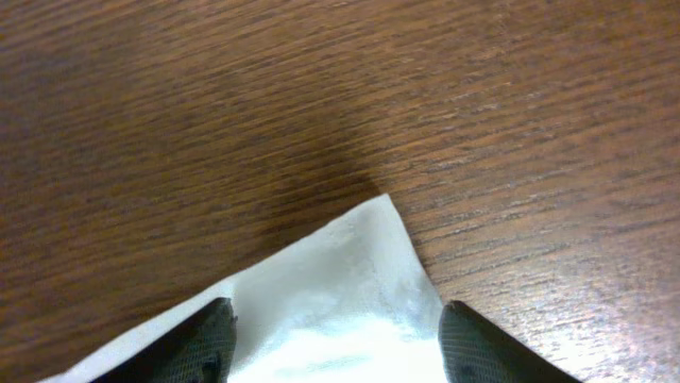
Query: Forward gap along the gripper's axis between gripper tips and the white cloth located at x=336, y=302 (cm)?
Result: 0.9
